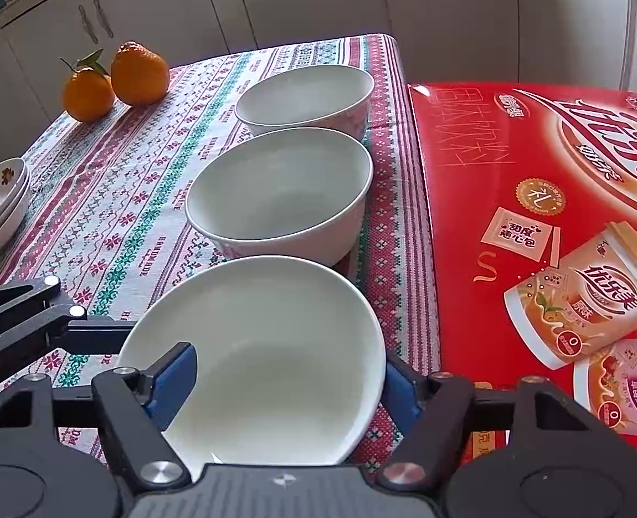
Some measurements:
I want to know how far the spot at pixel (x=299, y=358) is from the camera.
16.4 cm

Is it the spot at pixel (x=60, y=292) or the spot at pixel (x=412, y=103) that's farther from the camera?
the spot at pixel (x=412, y=103)

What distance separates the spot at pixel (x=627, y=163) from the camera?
27.5 cm

